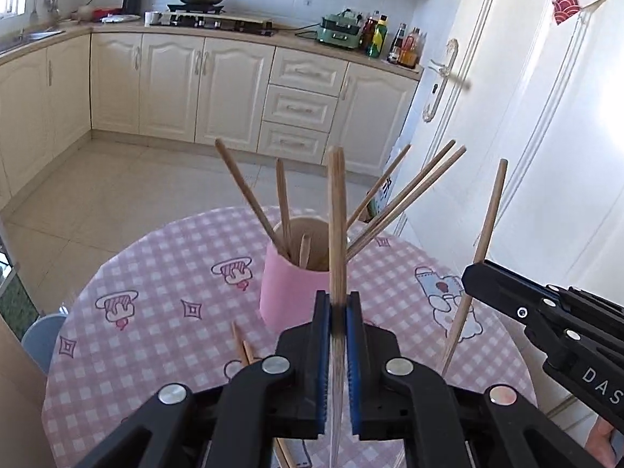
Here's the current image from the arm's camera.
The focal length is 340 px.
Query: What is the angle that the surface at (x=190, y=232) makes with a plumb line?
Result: Approximately 90 degrees
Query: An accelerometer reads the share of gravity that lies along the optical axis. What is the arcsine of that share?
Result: Approximately 38 degrees
